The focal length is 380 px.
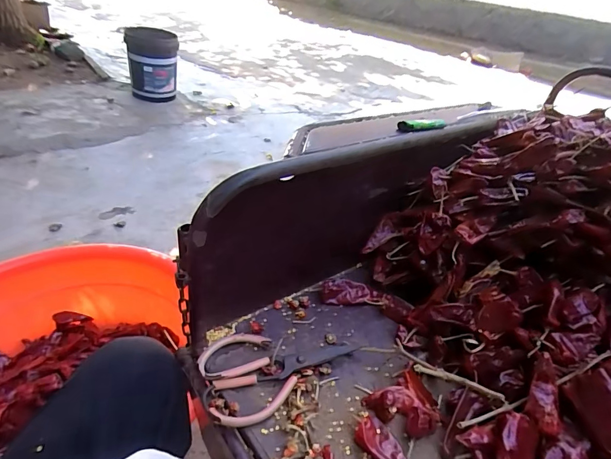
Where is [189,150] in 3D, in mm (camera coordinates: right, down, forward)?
(-577, -389, 1885)

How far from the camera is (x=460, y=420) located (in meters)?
0.404

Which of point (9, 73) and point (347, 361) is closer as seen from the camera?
point (347, 361)

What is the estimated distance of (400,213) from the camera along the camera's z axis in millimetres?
598

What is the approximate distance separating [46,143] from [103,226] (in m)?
0.650

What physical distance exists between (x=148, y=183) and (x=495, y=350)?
1494 mm

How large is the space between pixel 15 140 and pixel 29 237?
675 millimetres

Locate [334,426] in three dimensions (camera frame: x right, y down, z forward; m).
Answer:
(0.031, 0.209, 0.405)

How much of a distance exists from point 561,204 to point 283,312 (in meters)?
0.374

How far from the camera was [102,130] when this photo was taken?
76.60 inches

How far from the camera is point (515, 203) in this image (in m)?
0.500

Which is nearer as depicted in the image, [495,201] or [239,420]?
[239,420]

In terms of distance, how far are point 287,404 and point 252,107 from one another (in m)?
2.413

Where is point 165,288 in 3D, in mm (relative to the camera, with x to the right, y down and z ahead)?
(-343, 145, 933)

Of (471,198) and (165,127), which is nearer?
(471,198)

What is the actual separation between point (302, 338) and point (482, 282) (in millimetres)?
247

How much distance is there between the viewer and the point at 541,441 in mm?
383

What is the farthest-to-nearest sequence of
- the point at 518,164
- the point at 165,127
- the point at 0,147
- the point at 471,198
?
1. the point at 165,127
2. the point at 0,147
3. the point at 471,198
4. the point at 518,164

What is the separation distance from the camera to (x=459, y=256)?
505mm

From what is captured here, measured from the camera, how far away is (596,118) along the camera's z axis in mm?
511

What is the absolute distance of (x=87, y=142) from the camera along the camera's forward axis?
179.9cm

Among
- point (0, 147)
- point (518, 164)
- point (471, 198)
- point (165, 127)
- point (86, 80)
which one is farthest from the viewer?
point (86, 80)

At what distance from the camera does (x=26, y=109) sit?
6.091 ft
